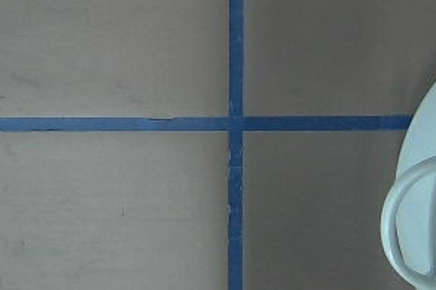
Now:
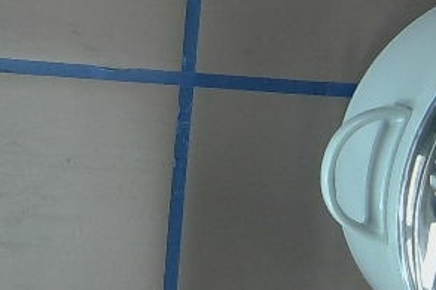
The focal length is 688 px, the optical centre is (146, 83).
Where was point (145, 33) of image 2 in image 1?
[188, 81]
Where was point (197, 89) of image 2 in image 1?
[246, 134]
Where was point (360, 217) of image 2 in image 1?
[425, 269]
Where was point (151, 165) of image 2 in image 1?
[205, 213]
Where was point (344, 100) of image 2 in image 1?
[398, 134]
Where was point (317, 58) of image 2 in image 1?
[367, 93]
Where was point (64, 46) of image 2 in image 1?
[109, 101]
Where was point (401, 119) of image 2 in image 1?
out of view
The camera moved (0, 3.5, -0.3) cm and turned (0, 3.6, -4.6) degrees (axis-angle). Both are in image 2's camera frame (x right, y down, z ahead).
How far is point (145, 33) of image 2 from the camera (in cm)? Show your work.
Same point in image 1: (188, 81)
Lens distortion: small
Corrected for the turn = (188, 81) rotated by (0, -3.6, 4.6) degrees = (145, 83)
Shift in y = 83 − 33 = 50 px
Pixels from centre = 83 − 83 = 0 px
Depth = (focal length × move down − pixels from centre × move ahead) / shift = (688 × 3.5 − 0 × (-0.3)) / 50 = (2408 − 0) / 50 = 2408 / 50 = 48.2 cm
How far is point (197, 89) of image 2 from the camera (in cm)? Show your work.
Same point in image 1: (246, 134)
Lens distortion: small
Corrected for the turn = (246, 134) rotated by (0, -3.6, 4.6) degrees = (198, 140)
Shift in y = 140 − 89 = 51 px
Pixels from centre = 140 − 83 = 57 px
Depth = (focal length × move down − pixels from centre × move ahead) / shift = (688 × 3.5 − 57 × (-0.3)) / 51 = (2408 − (-17.1)) / 51 = 2425.1 / 51 = 47.6 cm
